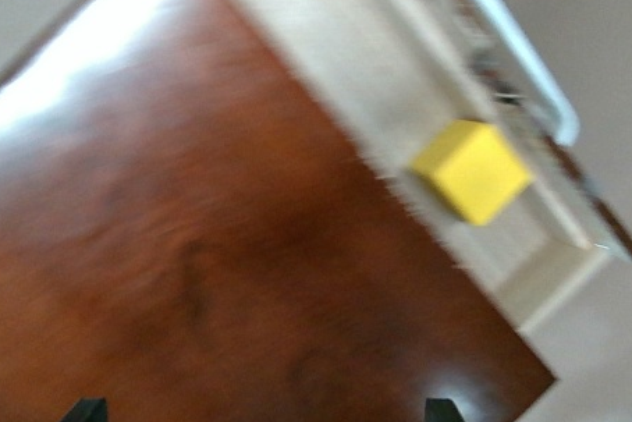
What is the depth value of the yellow block?
[A] 519 mm
[B] 767 mm
[C] 351 mm
Answer: C
What width must the gripper clear to close on the yellow block?
[A] 65 mm
[B] 110 mm
Answer: A
